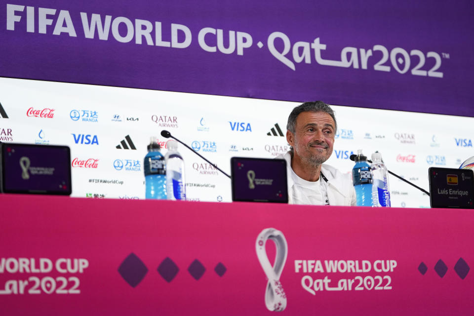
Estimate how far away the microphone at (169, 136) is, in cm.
541.0
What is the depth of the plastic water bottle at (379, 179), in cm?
462.1
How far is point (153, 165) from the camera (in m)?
3.729
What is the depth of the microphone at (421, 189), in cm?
519.5
